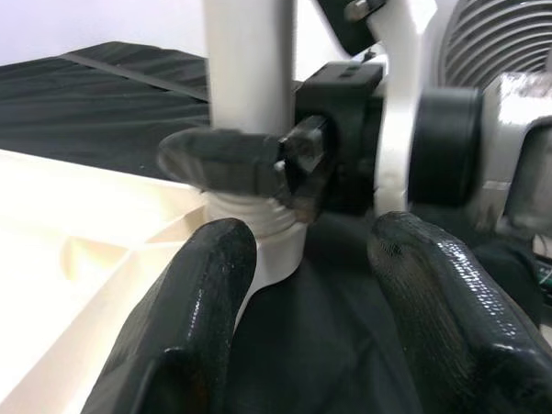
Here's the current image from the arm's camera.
(1) the camera and the spot at [312, 315] less than 300 millimetres apart?
Solution: Yes
(2) Any idea how far the ribbed collar near [257, 216] is from the spot at [127, 144] (mm)? Leave out the unit.
Solution: 171
(3) Report the depth value at the ribbed collar near [257, 216]. Use mm. Leave out the unit.
Solution: 159
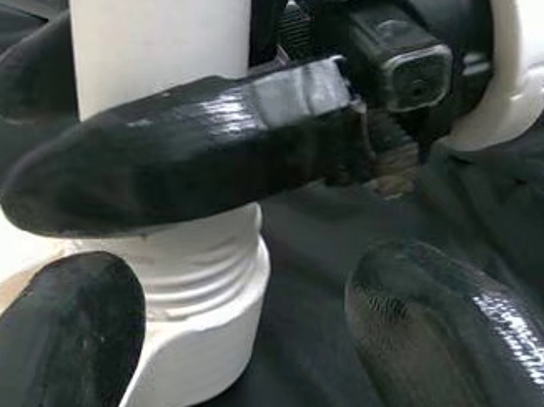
(4) the camera and the corner socket near [190, 313] less than 80 millimetres apart?
Solution: No
(5) Any idea how far the corner socket near [190, 313] is from the spot at [468, 34] (mm)? Leave out the unit.
Solution: 83
(6) Report the depth value at the spot at [54, 117]. Use mm. Leave out the unit.
Solution: 168
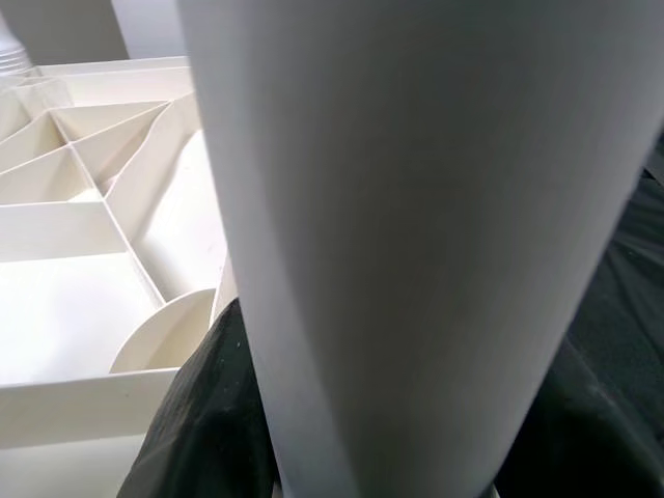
(7) the camera and the spot at [437, 244] less than 30 millimetres apart?
Solution: No
(8) Any idea how far the spot at [596, 48] is from the leg near [414, 209] (mm)? Leave out the unit.
Solution: 25
(9) Report the depth value at the spot at [421, 213]. Use mm. Leave out the unit.
Solution: 50
